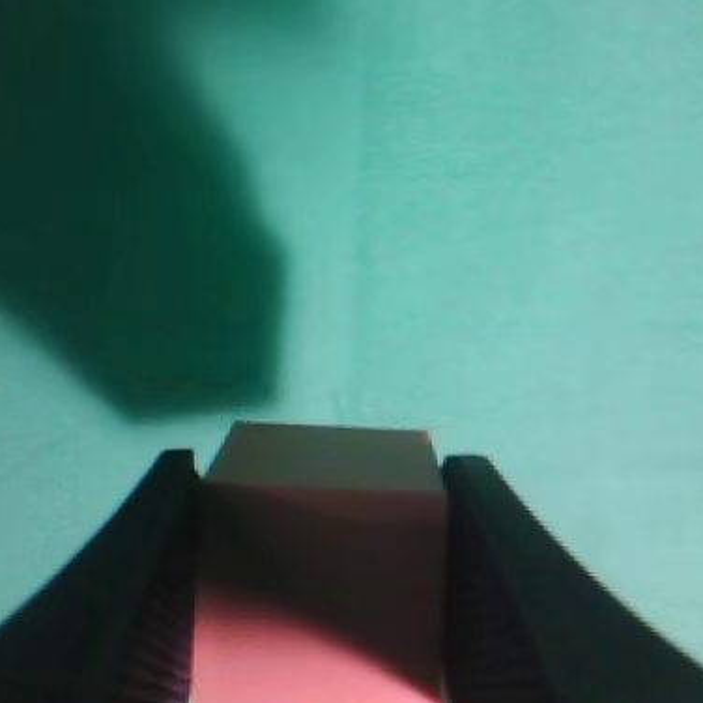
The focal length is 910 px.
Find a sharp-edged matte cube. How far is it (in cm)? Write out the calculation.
Pixel: (324, 524)
Opposite edges: (201, 573), (442, 580)
Apparent size = sqrt((442 - 201)^2 + (580 - 573)^2) = 241 px
Physical size ≈ 2.9 cm
Distance = focal length * physical size / apparent size = 910 * 2.9 / 241 = 11.0 cm
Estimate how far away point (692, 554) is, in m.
0.19
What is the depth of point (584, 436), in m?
0.18
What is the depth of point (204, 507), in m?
0.11
